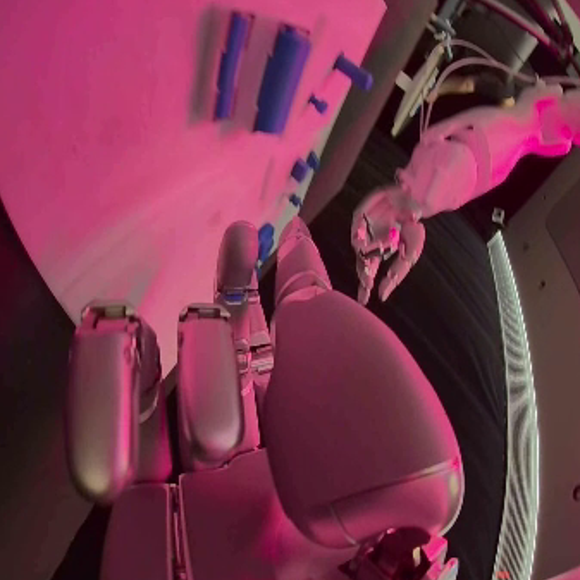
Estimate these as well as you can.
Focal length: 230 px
Can you tell me whether the point at 128,179 or the point at 147,76 is closer to the camera? Reply in plain English.
For the point at 128,179 versus the point at 147,76, closer to the camera is the point at 147,76.
Compare the point at 136,246 with the point at 260,150: which one is closer to the camera? Reply in plain English.
Between the point at 260,150 and the point at 136,246, the nearer to the camera turns out to be the point at 136,246.
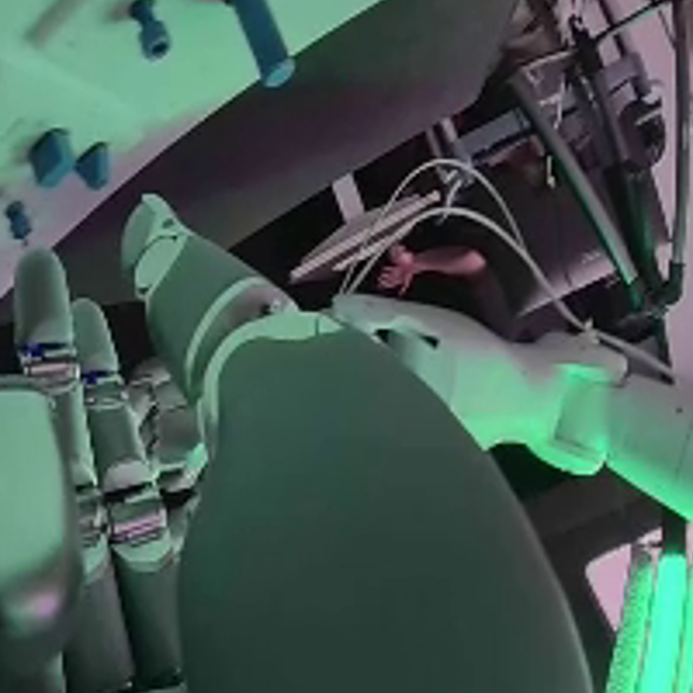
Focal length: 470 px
Can you tell me whether the point at 25,116 or the point at 29,195 is closer to the camera? Reply in plain English.
For the point at 25,116 versus the point at 29,195, closer to the camera is the point at 25,116.
Compare the point at 213,46 with the point at 57,74: which one is closer to the camera? Reply in plain English.
Between the point at 57,74 and the point at 213,46, the nearer to the camera turns out to be the point at 57,74.
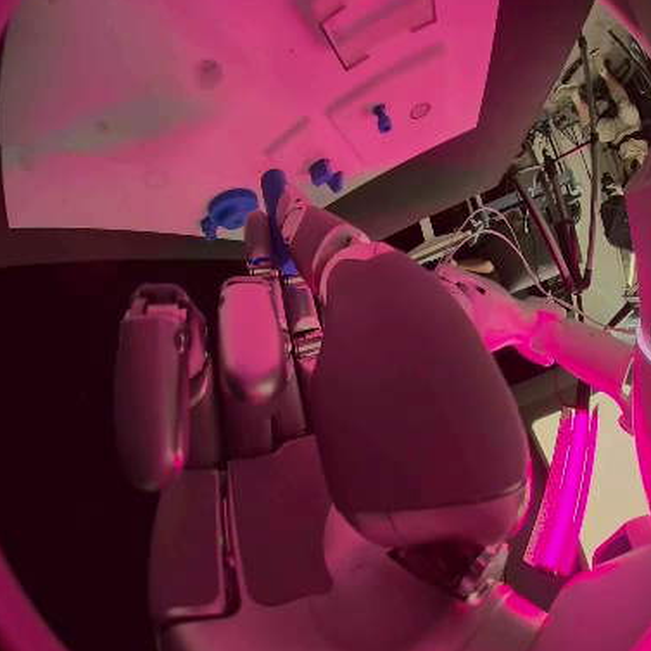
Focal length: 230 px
Can you tell me whether the point at 142,213 or the point at 213,230 is closer to the camera? Reply in plain English.
For the point at 142,213 versus the point at 213,230, closer to the camera is the point at 142,213.
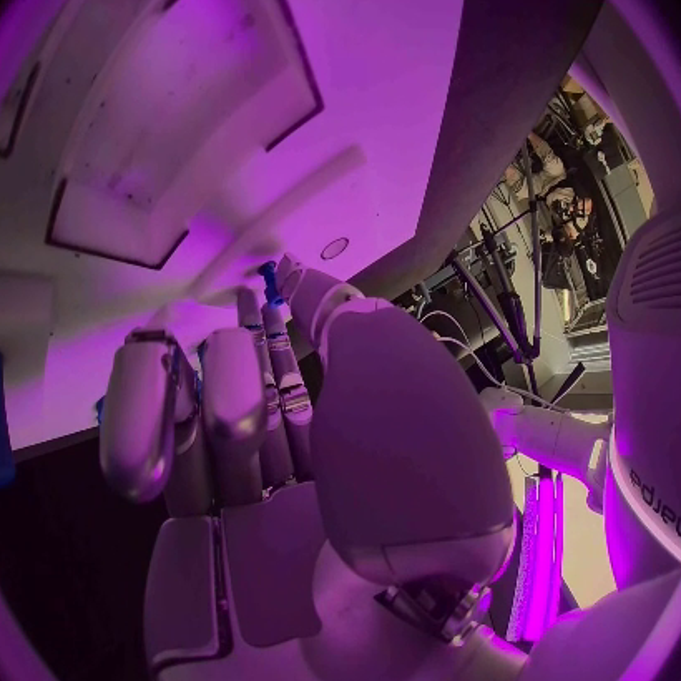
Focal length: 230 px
Can you tell me whether the point at 392,181 or the point at 309,168 is closer to the camera? Reply in plain English.
For the point at 392,181 versus the point at 309,168, closer to the camera is the point at 309,168.
